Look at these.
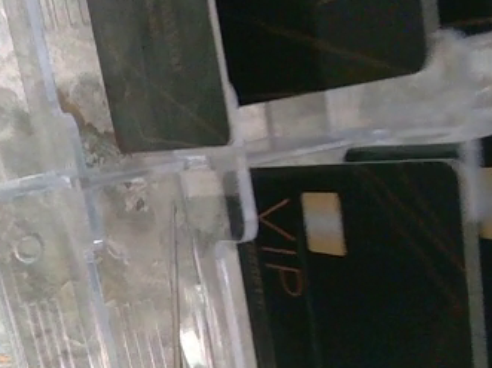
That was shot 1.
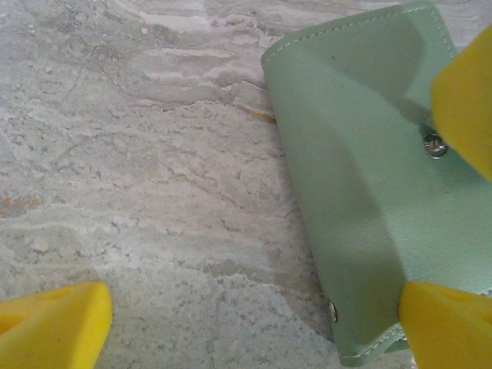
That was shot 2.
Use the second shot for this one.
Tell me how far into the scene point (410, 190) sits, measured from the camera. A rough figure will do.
95mm
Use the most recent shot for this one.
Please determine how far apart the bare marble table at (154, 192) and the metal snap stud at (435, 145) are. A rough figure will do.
94mm
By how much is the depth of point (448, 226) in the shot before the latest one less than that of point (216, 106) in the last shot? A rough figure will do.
27mm
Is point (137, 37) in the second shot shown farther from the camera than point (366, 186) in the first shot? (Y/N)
Y
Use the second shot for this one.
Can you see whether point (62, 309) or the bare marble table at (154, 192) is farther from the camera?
the bare marble table at (154, 192)
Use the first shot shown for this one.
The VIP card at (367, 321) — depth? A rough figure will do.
97mm
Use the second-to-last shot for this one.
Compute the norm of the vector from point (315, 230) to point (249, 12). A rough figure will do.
38mm
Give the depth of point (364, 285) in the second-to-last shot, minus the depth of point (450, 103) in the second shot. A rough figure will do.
24mm
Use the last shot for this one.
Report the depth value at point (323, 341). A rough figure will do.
98mm
